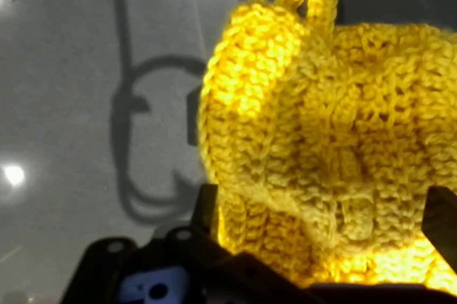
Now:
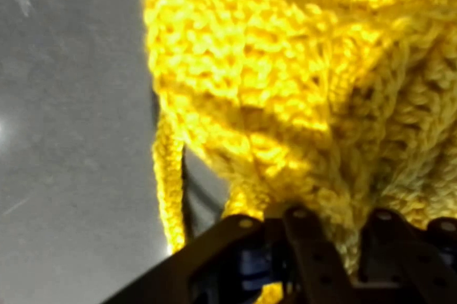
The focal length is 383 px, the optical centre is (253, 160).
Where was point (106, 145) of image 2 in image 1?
out of view
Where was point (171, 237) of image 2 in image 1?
out of view
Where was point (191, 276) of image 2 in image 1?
on the gripper
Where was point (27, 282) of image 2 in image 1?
out of view
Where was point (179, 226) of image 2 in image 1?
out of view
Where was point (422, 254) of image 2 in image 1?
on the gripper
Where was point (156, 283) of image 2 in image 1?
on the gripper
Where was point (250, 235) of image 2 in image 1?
on the gripper
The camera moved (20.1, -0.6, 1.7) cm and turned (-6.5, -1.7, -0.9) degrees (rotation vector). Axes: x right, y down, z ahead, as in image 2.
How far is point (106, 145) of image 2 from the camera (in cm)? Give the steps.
In image 1: out of view, so can't triangulate
Estimated depth ≈ 19.2 cm
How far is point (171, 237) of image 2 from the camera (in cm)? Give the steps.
In image 1: out of view, so can't triangulate
Estimated depth ≈ 19.7 cm
